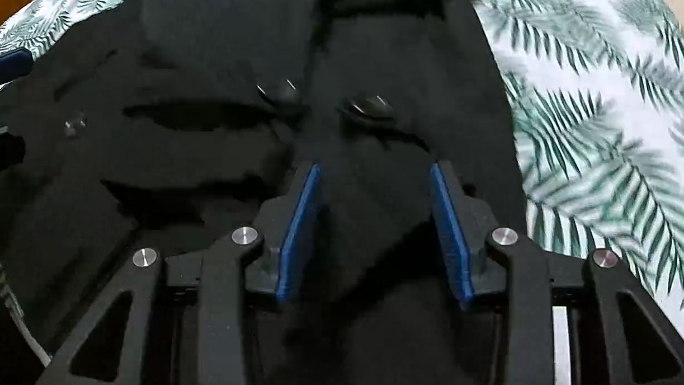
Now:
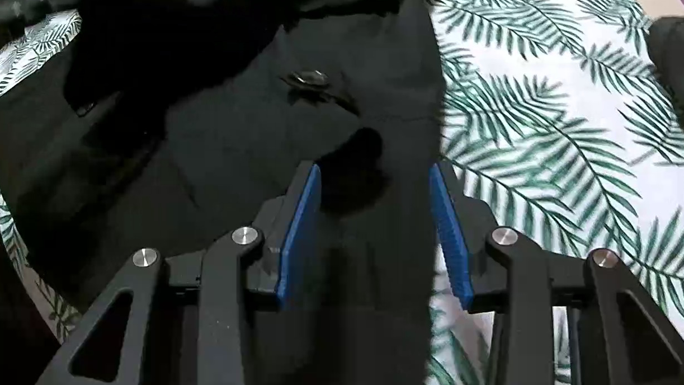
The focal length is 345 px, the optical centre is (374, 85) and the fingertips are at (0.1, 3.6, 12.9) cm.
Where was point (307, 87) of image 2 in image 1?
[366, 114]
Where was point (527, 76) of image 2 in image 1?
[582, 93]
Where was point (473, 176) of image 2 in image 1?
[547, 213]
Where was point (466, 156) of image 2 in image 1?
[540, 190]
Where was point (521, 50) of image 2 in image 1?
[571, 61]
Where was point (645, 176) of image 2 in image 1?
out of view
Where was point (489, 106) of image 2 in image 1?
[552, 129]
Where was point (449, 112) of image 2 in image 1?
[516, 137]
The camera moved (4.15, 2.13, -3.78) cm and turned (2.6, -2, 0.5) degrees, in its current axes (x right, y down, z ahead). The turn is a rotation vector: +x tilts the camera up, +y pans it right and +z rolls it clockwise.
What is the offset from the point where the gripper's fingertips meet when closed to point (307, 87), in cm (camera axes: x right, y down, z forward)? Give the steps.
Same point in image 1: (366, 114)
Lens distortion: small
Corrected for the turn = (366, 114) rotated by (-2.6, 2, -0.5) degrees = (378, 130)
Shift in x = 378 − 307 = 71 px
Pixels from centre = 378 − 374 = 4 px
Depth = (focal length × move right − pixels from centre × move ahead) / shift = (345 × 4.15 − 4 × (-3.78)) / 71 = (1431.75 − (-15.12)) / 71 = 1446.87 / 71 = 20.4 cm
Right of the camera = (x − centre x) × depth / focal length = (307 − 374) × 20.4 / 345 = -4.0 cm
Down from the camera = (y − centre y) × depth / focal length = (87 − 85) × 20.4 / 345 = 0.1 cm
Offset = (right, down, depth) − fingertips = (-4.0, 0.1, 20.4) − (0.1, 3.6, 12.9) = (-4.1, -3.5, 7.5) cm
Between the fingers? no
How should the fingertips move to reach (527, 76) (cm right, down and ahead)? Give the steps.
Same point in image 1: (582, 93)
Lens distortion: too large to triangulate
Estimated depth ≈ 25.5 cm
Right of the camera ≈ 12.2 cm
Down from the camera ≈ -0.7 cm
Offset = (right, down, depth) − fingertips = (12.2, -0.7, 25.5) − (0.1, 3.6, 12.9) = (12.1, -4.3, 12.6) cm
Between the fingers? no
